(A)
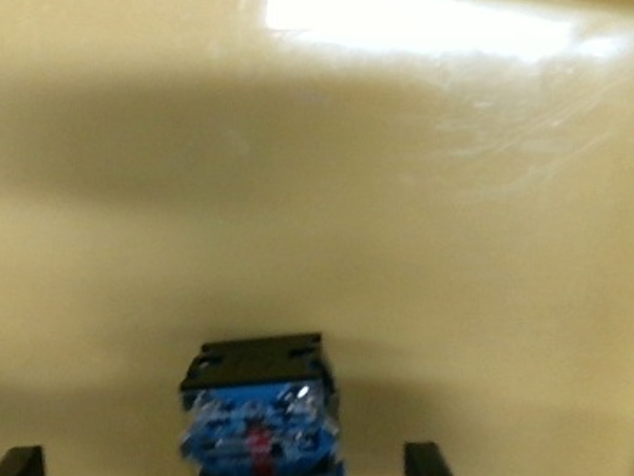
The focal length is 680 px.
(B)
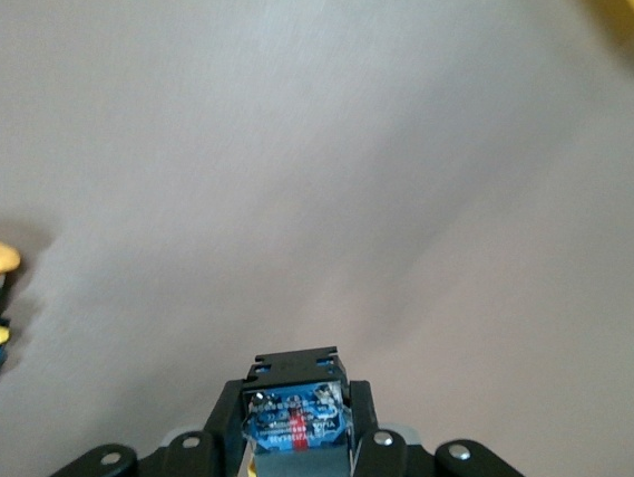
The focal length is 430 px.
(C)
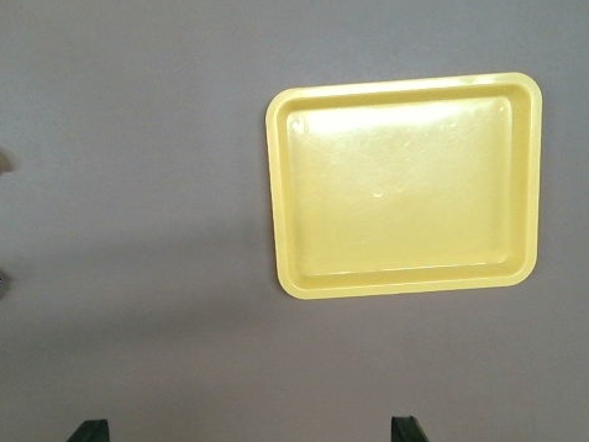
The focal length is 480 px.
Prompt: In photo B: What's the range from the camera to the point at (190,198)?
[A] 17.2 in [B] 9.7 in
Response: B

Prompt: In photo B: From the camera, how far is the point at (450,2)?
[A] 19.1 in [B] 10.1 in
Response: B

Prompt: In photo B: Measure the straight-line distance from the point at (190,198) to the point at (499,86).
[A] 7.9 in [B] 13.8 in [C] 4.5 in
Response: A

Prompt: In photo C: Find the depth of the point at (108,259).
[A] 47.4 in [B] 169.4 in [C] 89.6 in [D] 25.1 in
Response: D

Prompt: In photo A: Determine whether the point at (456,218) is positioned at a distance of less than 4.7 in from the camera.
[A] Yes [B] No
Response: B

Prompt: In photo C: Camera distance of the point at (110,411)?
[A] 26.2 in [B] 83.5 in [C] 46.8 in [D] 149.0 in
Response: A

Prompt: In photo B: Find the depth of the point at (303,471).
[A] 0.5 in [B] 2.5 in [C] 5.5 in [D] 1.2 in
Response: C

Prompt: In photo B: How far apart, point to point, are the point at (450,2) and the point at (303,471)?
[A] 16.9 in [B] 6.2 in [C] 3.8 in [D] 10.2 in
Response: D

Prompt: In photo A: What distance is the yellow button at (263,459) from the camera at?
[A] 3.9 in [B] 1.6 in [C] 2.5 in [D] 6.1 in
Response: D

